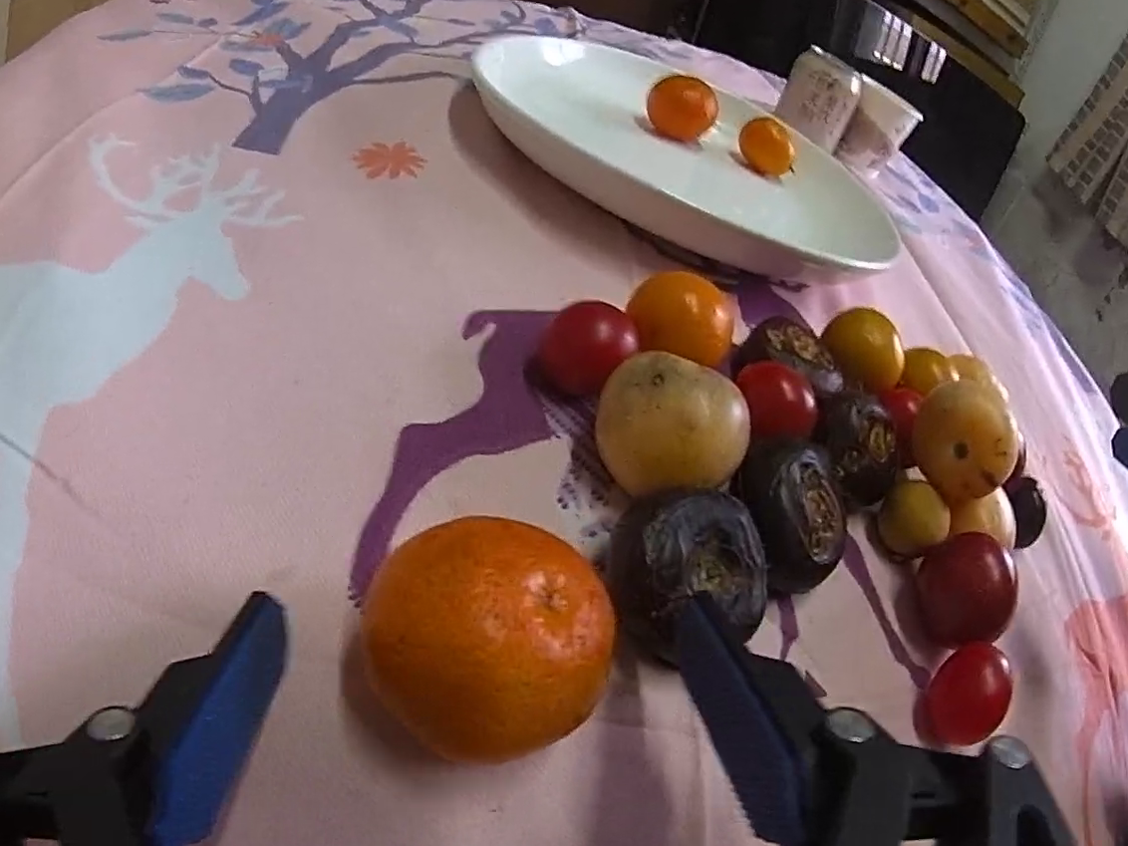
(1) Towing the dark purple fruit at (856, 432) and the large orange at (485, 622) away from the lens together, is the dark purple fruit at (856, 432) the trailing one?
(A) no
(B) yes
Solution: A
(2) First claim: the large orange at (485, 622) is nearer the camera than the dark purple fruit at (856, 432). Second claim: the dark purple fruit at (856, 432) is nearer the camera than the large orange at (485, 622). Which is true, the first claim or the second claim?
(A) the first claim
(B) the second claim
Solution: A
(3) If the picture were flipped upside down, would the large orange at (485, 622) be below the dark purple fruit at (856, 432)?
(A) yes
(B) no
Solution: B
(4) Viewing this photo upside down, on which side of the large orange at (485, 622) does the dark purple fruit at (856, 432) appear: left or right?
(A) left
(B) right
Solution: A
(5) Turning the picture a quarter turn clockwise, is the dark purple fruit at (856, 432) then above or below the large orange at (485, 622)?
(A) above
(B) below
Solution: B
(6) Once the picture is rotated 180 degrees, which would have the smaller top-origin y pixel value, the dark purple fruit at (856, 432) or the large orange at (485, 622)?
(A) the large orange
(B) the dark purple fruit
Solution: A
